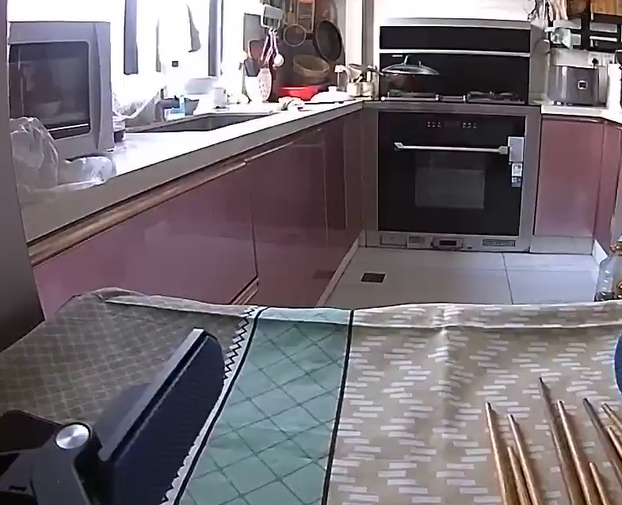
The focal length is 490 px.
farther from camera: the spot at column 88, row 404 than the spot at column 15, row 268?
nope
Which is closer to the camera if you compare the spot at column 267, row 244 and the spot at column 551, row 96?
the spot at column 267, row 244
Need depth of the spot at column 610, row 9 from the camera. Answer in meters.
2.18 metres
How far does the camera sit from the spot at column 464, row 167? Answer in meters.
2.33 metres
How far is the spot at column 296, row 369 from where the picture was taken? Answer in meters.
0.38 metres
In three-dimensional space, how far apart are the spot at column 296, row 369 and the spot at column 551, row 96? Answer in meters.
2.57 metres
